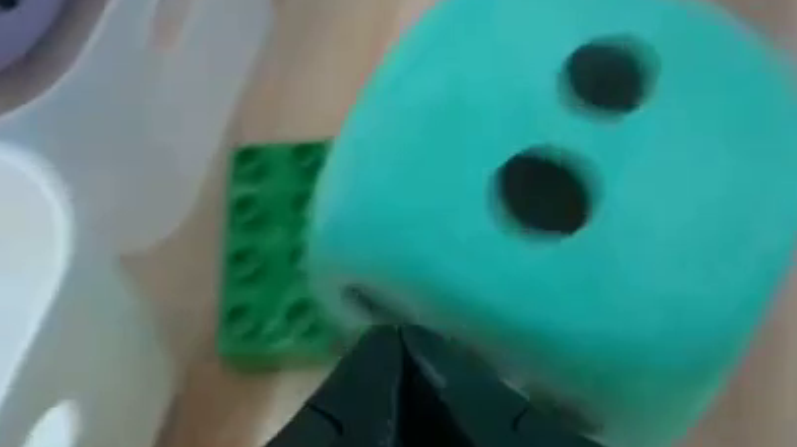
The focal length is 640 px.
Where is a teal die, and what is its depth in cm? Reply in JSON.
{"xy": [573, 176], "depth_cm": 10.7}
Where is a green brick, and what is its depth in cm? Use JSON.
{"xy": [276, 335], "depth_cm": 16.6}
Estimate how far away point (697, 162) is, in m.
0.105
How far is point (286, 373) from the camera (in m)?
0.182
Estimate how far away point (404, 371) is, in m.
0.088
